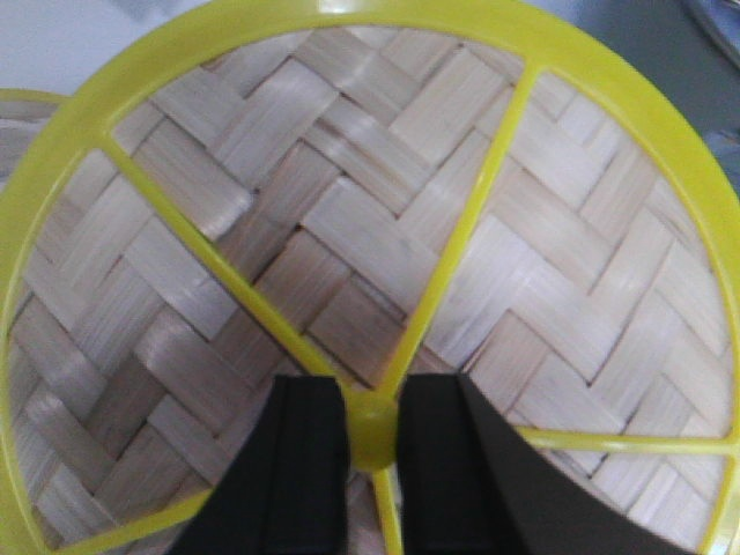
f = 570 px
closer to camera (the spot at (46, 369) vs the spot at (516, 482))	the spot at (516, 482)
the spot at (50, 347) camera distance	0.137 m
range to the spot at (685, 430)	0.138 m
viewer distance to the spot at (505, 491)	0.077 m
